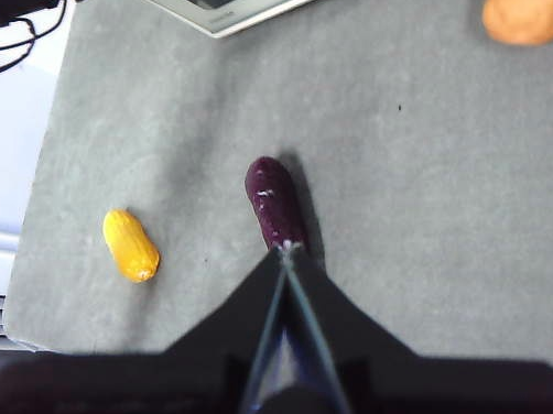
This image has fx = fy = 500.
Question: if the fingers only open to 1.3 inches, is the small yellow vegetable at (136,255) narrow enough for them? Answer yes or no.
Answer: No

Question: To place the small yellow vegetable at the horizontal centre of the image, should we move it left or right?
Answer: right

